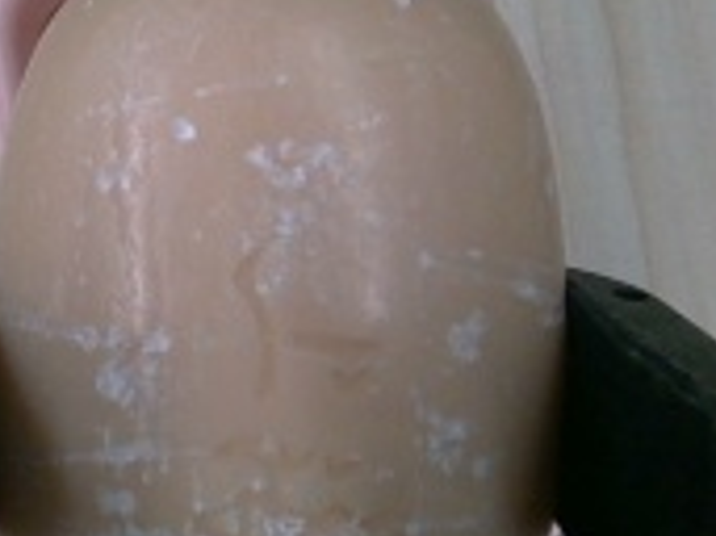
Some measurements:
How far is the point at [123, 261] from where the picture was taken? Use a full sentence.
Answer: The camera is separated from the point at [123, 261] by 7.2 cm.
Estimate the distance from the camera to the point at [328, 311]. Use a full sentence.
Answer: The range from the camera to the point at [328, 311] is 7.4 cm.
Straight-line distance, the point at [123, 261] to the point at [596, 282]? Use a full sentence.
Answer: The point at [123, 261] and the point at [596, 282] are 4.9 cm apart.
